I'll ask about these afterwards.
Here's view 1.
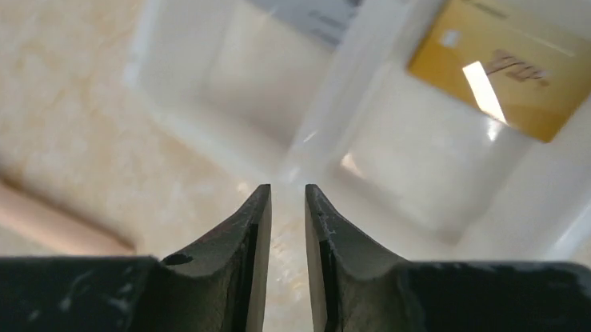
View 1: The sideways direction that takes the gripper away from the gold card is left.
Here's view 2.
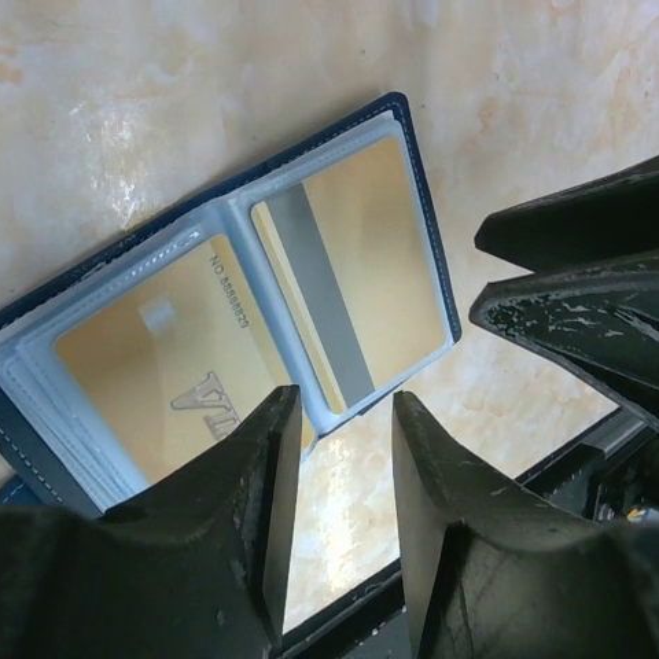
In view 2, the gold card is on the left.
